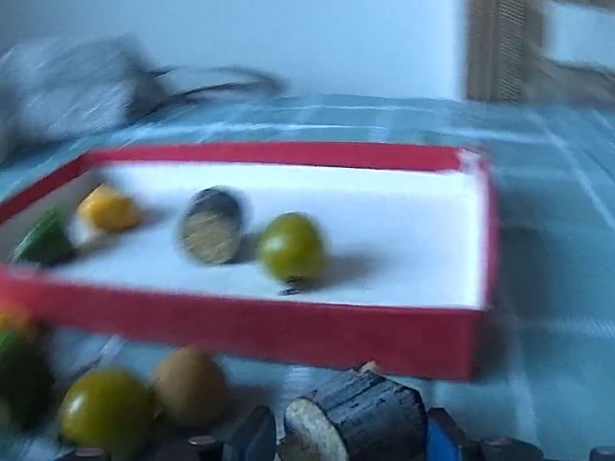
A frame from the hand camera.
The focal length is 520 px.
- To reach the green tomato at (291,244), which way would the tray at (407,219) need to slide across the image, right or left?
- left
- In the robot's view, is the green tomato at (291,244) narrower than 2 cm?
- no
